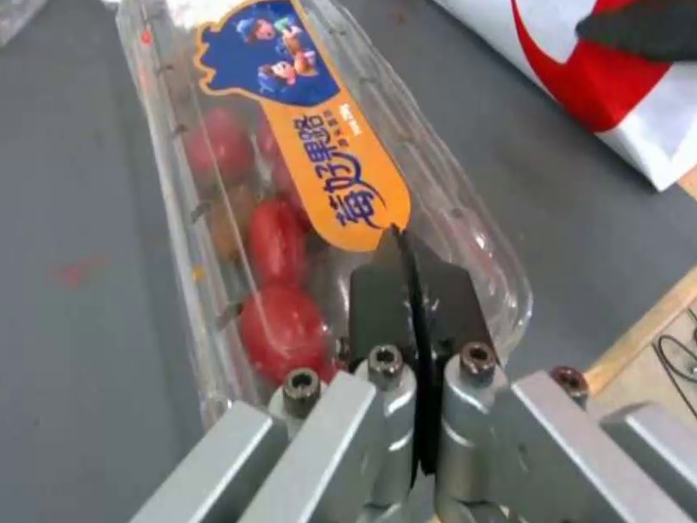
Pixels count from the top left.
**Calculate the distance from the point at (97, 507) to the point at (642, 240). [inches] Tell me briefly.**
Looks like 10.8 in.

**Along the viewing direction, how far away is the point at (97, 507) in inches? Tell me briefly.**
4.7 in or so.

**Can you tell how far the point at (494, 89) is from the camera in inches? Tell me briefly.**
Somewhere near 11.5 in.

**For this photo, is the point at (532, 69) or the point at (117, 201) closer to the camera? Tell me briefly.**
The point at (117, 201), I think.

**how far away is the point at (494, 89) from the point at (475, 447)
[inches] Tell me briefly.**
My estimate is 9.8 in.

